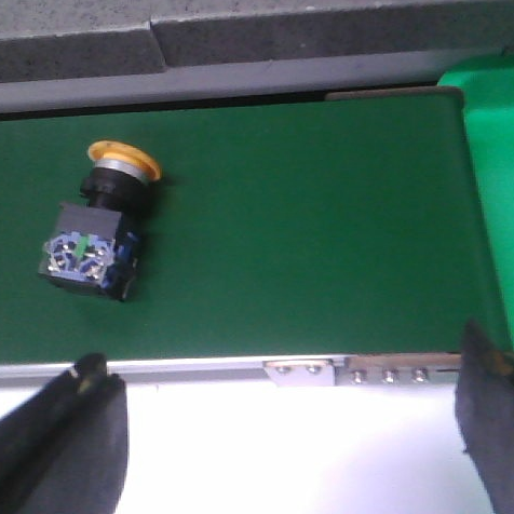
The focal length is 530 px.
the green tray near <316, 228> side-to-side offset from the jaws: right by 1.7 centimetres
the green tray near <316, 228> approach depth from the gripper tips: 16.6 centimetres
